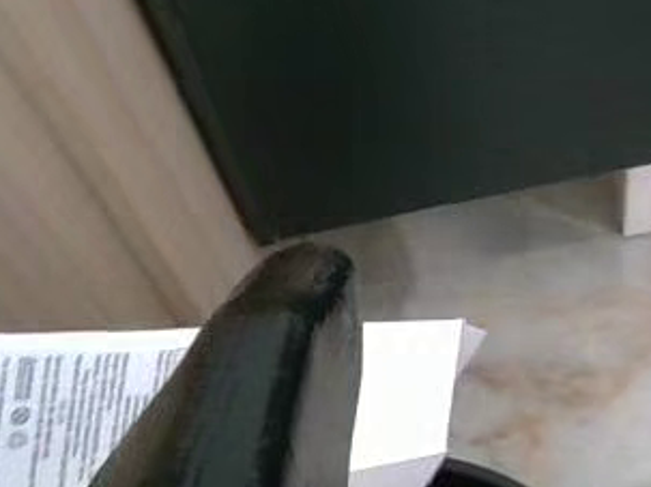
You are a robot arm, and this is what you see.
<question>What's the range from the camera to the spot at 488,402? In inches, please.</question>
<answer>The depth is 33.4 in.</answer>
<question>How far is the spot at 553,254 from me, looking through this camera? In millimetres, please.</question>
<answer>Looks like 928 mm.</answer>
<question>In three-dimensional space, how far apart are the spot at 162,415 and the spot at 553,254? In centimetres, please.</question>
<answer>roughly 89.9 cm</answer>
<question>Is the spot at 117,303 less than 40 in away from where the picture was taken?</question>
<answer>Yes</answer>
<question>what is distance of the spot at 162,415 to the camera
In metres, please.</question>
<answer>The spot at 162,415 sits about 0.066 m away.</answer>
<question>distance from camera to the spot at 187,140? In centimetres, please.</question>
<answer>Maybe 59.5 cm.</answer>
